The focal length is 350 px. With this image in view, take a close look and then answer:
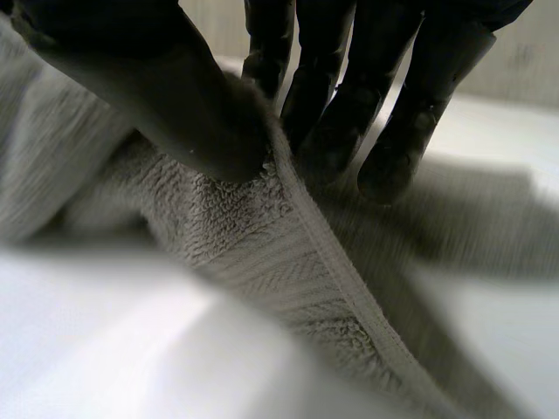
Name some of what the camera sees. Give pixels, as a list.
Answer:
- towel (288,253)

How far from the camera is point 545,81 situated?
51.5cm

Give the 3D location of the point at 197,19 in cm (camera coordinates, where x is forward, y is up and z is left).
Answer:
(82.8, 45.3, 19.0)

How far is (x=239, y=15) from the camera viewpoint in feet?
2.486

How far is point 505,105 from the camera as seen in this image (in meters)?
0.540

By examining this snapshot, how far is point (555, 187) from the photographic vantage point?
1.054 ft

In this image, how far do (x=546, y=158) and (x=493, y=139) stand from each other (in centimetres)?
5.9

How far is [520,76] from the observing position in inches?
20.83

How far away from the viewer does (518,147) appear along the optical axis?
388mm

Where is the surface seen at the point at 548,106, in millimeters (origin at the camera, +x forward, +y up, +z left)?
(524, 154, -418)

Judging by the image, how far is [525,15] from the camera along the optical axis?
1.634 ft

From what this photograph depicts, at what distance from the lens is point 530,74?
1.708ft
